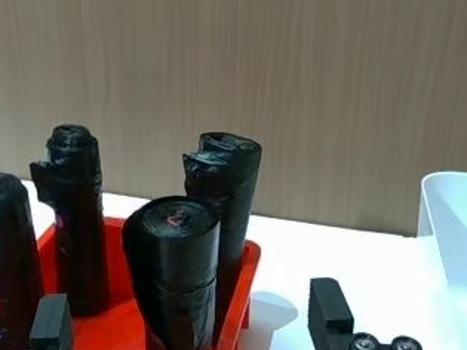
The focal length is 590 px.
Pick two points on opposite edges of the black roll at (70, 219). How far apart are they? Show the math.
True size ≈ 16.0 cm
Edges: (61, 126), (81, 315)
Size in the image = √((81 - 61)² + (315 - 126)²) = 190 px
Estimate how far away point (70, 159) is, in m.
0.440
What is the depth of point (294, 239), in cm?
60.4
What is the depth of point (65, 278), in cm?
47.4
